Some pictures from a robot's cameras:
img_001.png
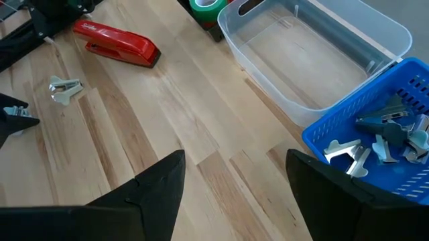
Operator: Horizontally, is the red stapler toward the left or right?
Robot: left
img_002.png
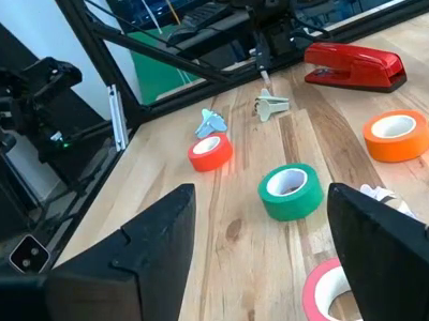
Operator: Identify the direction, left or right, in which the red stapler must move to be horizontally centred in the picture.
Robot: left
